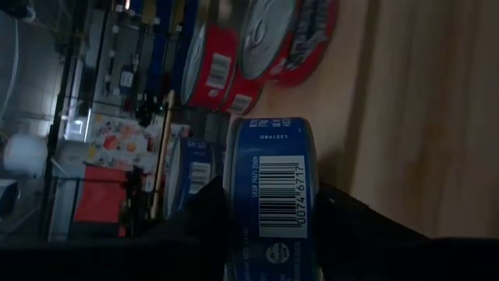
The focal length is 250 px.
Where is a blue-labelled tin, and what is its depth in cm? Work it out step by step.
Position in the image: (270, 178)
Edges: (228, 199), (314, 198)
Size in the image = sqrt((314 - 228)^2 + (199 - 198)^2) = 86 px
True size ≈ 2.9 cm
Depth = focal length * true size / size in the image = 250 * 2.9 / 86 = 8.4 cm
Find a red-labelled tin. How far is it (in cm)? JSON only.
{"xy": [316, 24], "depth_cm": 15.4}
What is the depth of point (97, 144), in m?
3.300
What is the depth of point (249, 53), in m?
0.195
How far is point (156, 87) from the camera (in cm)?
384.4
